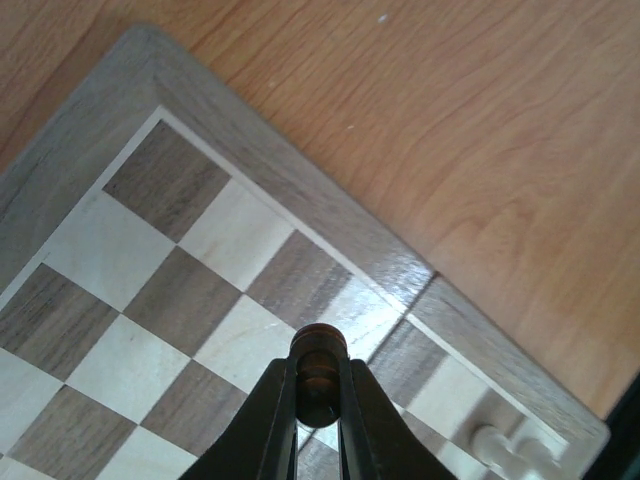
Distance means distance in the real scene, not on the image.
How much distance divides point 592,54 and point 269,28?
164 millimetres

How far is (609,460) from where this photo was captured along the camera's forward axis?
235 millimetres

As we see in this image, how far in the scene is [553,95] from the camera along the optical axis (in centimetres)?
19.4

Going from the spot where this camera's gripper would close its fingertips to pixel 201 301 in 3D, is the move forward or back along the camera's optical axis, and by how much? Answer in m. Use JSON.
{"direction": "forward", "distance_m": 0.045}

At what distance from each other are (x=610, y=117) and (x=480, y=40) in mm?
87

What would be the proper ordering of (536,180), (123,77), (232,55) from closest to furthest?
(123,77) → (232,55) → (536,180)

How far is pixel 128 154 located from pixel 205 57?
5.3 centimetres

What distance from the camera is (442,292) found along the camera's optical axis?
16.4 cm

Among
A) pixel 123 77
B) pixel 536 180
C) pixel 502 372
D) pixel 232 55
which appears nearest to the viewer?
pixel 123 77

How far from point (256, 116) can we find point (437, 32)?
0.323 feet

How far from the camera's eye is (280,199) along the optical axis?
0.142 metres

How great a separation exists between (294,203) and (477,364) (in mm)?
110

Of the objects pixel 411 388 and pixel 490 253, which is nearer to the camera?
pixel 411 388

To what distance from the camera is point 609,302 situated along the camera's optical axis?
0.222 meters

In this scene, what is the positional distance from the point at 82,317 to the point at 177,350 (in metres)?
0.033

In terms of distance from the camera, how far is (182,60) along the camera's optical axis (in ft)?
0.422

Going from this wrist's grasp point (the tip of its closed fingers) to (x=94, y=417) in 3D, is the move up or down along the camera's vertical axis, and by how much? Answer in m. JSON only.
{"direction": "down", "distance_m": 0.028}

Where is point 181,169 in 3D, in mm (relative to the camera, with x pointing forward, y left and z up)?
(133, 46, 25)

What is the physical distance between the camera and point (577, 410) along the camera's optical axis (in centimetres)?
19.6

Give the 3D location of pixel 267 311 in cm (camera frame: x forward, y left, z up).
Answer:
(14.7, 1.8, -2.6)

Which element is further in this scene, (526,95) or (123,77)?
(526,95)

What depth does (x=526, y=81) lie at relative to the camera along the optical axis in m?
0.189

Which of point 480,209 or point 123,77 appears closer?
point 123,77

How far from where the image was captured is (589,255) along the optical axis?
0.700 ft

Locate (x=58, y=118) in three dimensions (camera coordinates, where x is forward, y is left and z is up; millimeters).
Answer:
(122, 81, 39)

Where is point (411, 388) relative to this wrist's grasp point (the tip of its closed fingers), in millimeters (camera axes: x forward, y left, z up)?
(71, -40, -28)

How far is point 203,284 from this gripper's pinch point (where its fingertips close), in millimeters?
64
